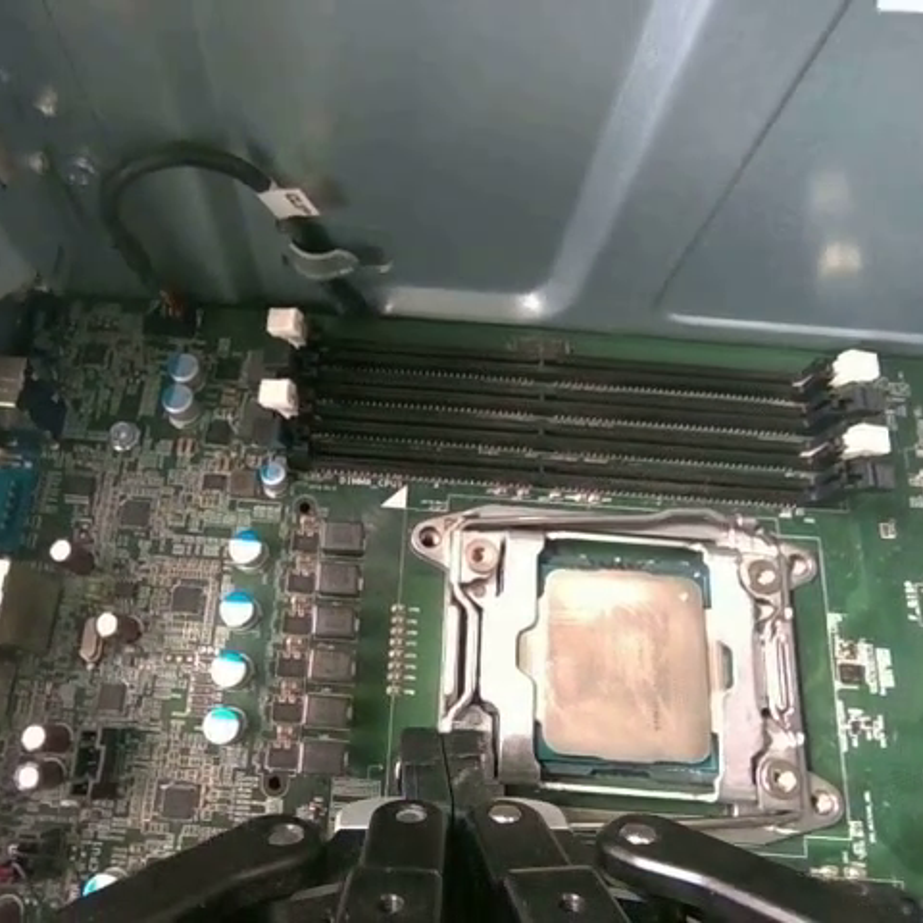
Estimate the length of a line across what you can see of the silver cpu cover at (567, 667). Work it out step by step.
True span ≈ 8.3 cm
Endpoints: (442, 665), (796, 671)
Apparent span = √((796 - 442)² + (671 - 665)²) = 354 px
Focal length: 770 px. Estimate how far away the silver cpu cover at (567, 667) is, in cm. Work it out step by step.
Distance from the camera = focal length × true span / apparent span = 770 × 8.3 / 354 = 18.1 cm
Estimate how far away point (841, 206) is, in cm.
16.2
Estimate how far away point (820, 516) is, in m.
0.20
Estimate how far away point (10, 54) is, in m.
0.14
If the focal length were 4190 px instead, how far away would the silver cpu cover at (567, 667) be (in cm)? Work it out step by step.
Distance from the camera = focal length × true span / apparent span = 4190 × 8.3 / 354 = 98.2 cm
